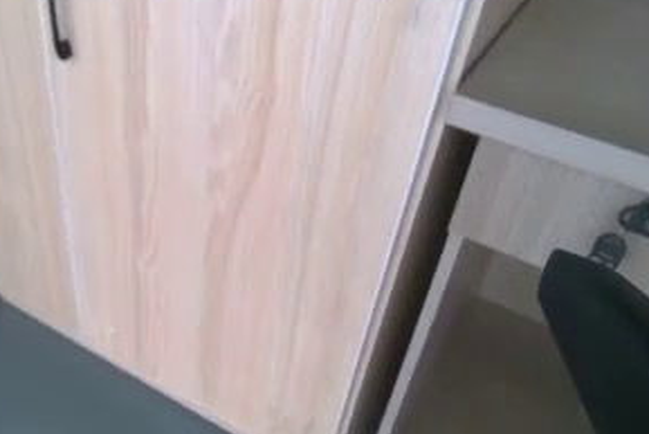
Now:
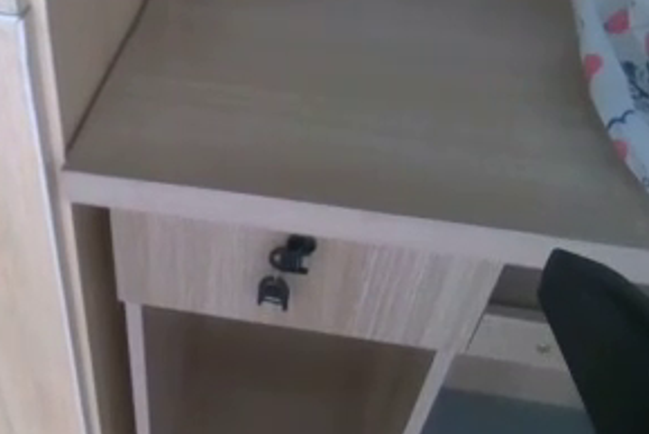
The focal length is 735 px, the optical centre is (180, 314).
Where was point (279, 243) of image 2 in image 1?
[633, 203]
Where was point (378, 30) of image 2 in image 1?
out of view
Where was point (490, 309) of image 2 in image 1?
out of view
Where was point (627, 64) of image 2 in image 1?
out of view
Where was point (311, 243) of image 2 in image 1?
out of view
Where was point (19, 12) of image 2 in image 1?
out of view
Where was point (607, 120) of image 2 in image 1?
out of view
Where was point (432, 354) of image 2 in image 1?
out of view
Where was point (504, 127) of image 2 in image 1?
out of view
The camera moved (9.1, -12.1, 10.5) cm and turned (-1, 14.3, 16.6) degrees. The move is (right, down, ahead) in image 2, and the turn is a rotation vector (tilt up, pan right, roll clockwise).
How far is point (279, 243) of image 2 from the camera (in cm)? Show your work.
Match in image 1: (633, 203)
Lens distortion: small
Without the rotation = (633, 203) rotated by (1, -14.3, -16.6) degrees = (368, 114)
Disparity in y = 114 - 243 = -129 px
Pixels from centre = 114 - 314 = -200 px
Depth = (focal length * move down - pixels from centre * move ahead) / disparity = (735 * (-12.1) - (-200) * 10.5) / (-129) = (-8893.5 - (-2100)) / (-129) = -6793.5 / (-129) = 52.7 cm
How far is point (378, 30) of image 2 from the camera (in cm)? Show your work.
Match in image 1: out of view, so can't triangulate
Depth by eye: about 62.3 cm
